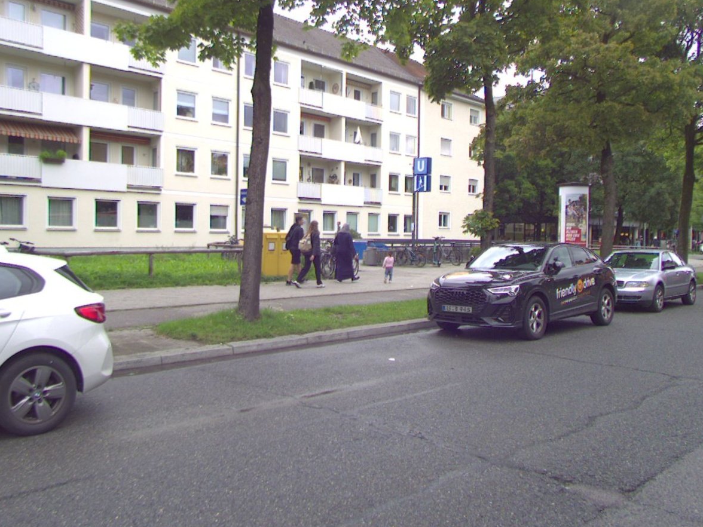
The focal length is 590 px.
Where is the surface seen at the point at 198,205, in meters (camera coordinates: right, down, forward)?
(-8.43, -3.04, 32.02)

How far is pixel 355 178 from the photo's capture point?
4486 centimetres

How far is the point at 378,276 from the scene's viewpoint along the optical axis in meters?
18.6

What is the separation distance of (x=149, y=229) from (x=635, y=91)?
22.3 metres

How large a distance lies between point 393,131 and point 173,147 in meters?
18.4

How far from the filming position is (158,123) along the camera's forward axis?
2992cm

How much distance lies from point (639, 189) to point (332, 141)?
40.8 meters

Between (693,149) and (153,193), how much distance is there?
86.6ft

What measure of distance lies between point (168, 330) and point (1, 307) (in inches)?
171

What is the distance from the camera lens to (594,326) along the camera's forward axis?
37.0 ft

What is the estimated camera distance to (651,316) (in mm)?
12519

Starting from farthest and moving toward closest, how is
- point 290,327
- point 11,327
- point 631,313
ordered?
point 631,313
point 290,327
point 11,327

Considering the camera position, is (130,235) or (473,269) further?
(130,235)

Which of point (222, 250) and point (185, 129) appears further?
point (185, 129)

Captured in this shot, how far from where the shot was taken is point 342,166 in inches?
1573

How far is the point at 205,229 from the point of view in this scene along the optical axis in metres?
32.4

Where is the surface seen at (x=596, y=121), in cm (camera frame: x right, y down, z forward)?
(789, -445, 1972)

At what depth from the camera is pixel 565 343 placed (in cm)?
919

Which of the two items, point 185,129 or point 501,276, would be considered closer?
point 501,276

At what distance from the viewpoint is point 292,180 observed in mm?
36820

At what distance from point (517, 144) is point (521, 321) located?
35.9 ft

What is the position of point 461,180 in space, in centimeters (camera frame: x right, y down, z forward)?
(918, -673, 5032)

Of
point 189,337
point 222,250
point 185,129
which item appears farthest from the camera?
point 185,129
